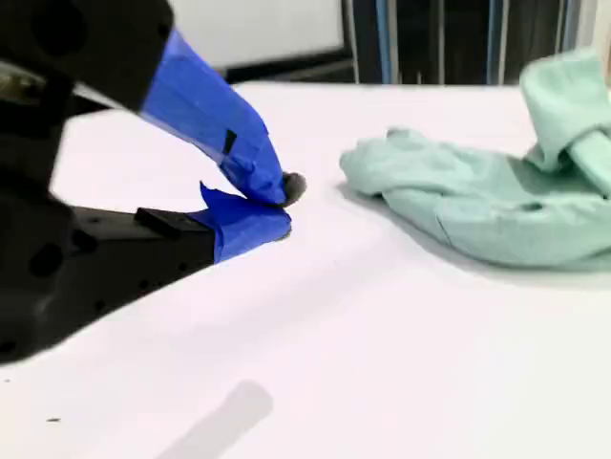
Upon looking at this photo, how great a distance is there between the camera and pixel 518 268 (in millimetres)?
178

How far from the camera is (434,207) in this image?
0.200 metres

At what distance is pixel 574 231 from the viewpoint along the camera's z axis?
16.1cm

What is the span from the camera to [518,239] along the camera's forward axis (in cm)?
16.9

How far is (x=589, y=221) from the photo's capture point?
0.523ft

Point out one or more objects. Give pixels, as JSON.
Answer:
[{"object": "shirt", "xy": [476, 206]}]

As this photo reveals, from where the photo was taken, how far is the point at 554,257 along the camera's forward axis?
0.168m

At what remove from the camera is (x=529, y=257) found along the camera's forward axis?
0.560 ft
